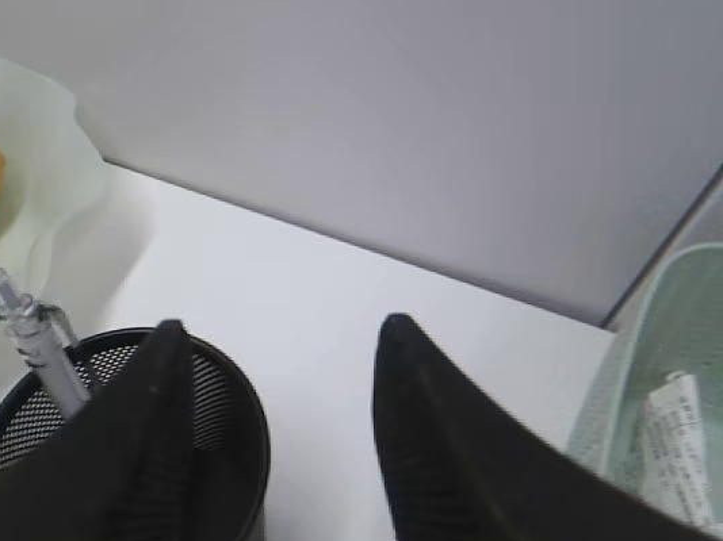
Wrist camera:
my fingertips and the pen holder at [225, 525]: how far apart? Answer in centimeters.

14.3 cm.

